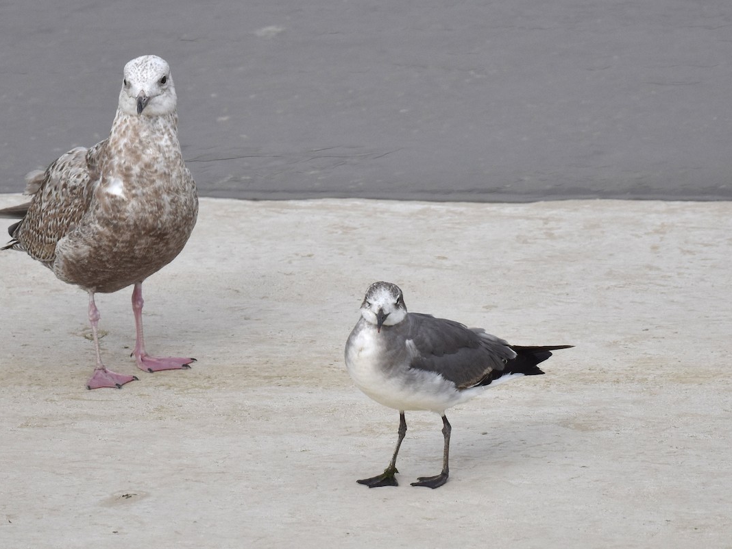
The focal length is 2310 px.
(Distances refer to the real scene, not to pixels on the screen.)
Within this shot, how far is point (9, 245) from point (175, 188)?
7.48 feet

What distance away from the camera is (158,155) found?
13328mm

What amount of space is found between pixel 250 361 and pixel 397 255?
3978 millimetres

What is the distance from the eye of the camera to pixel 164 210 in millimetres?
13305

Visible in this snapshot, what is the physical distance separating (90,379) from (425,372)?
4.25m

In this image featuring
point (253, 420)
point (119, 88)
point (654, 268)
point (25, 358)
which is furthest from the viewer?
point (119, 88)

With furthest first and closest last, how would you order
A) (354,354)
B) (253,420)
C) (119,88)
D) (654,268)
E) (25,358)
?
(119,88)
(654,268)
(25,358)
(253,420)
(354,354)

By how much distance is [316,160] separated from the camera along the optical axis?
77.5 ft

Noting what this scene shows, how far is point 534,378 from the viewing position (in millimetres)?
13625

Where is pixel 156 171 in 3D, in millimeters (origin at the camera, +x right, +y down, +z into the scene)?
(-1204, -591, 13281)

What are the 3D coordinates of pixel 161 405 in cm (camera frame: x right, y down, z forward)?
(-114, 73, 1292)

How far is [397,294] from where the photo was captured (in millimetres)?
9742

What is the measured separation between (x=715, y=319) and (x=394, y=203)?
6152 mm

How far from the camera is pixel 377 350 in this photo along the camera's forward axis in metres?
9.63

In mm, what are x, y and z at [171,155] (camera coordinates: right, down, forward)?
(-1130, -694, 13430)

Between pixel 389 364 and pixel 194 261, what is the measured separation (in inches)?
340

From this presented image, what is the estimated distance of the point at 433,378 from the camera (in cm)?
998

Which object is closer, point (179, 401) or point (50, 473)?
point (50, 473)

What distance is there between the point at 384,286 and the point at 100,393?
416cm

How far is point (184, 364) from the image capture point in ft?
46.9

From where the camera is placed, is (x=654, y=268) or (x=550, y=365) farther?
(x=654, y=268)

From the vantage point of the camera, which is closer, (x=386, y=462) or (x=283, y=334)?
(x=386, y=462)

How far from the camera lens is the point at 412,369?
9859mm
